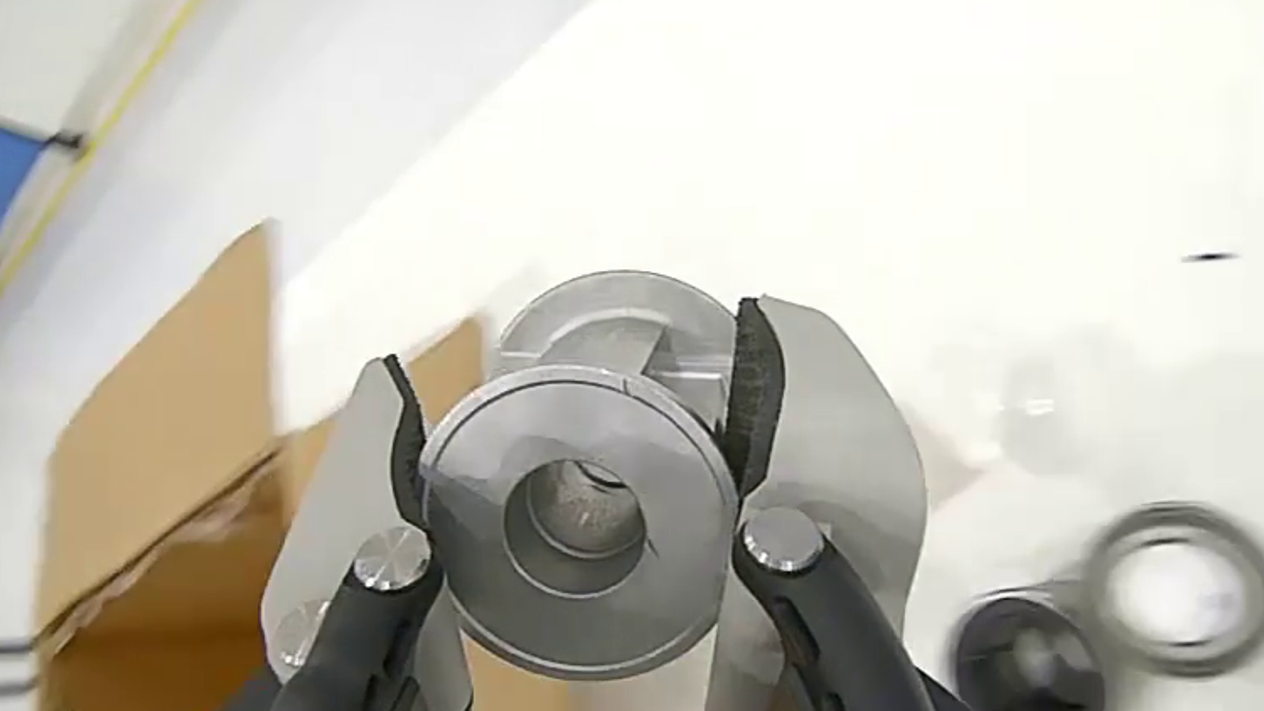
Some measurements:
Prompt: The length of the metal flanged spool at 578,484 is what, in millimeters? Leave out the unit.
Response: 61

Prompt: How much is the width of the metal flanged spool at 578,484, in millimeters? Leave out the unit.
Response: 41

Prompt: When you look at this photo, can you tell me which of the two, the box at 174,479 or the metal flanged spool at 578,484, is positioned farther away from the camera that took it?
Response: box

